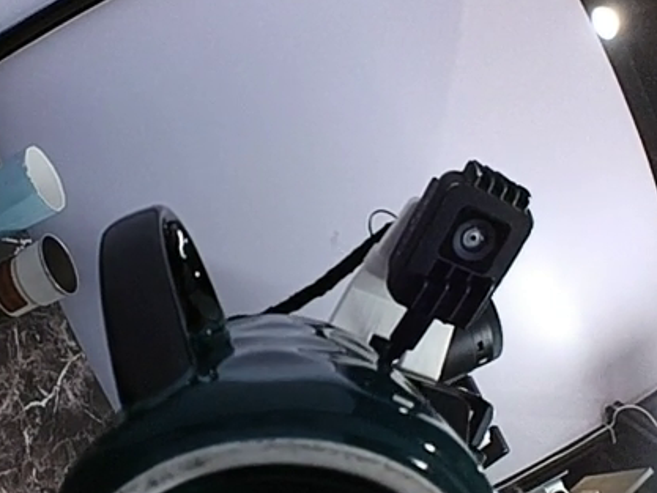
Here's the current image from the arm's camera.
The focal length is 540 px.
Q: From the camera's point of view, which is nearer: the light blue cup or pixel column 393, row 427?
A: Of the light blue cup and pixel column 393, row 427, the one in front from the camera's view is pixel column 393, row 427.
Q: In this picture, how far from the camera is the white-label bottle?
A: I don't see a white-label bottle.
